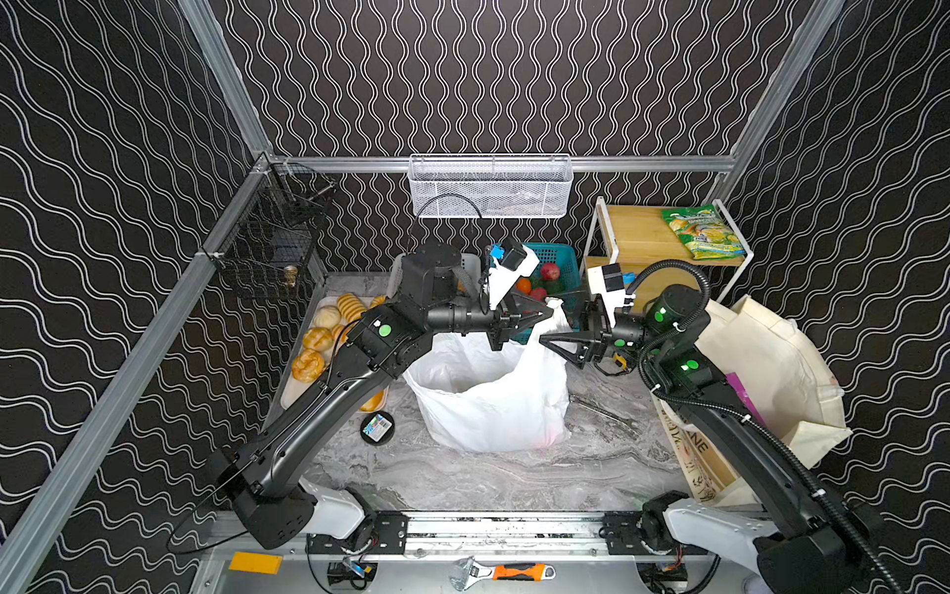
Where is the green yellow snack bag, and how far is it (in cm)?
(706, 236), 80.0 cm
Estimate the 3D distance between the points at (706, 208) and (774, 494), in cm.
67.6
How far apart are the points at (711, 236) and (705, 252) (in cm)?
5.0
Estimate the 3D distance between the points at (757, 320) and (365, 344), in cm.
80.5
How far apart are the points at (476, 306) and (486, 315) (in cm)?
1.9
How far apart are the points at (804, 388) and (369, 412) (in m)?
0.931
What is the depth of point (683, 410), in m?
0.523
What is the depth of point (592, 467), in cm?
85.1
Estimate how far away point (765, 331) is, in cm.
77.6
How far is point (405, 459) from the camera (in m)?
0.860
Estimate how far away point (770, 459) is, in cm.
44.0
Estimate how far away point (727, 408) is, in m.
0.484
